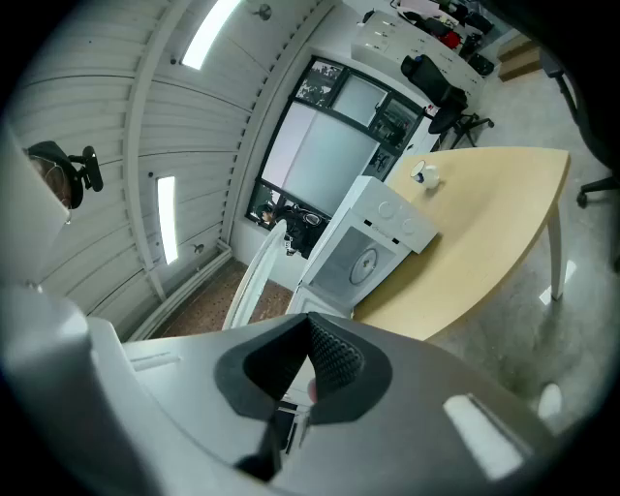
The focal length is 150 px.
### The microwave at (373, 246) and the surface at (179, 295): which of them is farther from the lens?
The surface at (179, 295).

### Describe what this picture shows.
A tilted fisheye view past a grey and black gripper shows an open white box with round dials on a light wooden surface, in a room with office chairs, large windows and bright ceiling lights.

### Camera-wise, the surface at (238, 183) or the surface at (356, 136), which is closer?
The surface at (356, 136).

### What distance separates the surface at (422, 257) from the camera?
0.36 metres.

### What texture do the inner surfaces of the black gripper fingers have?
They have a ridged, bumpy grip texture.

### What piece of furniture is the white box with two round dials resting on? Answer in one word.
Table

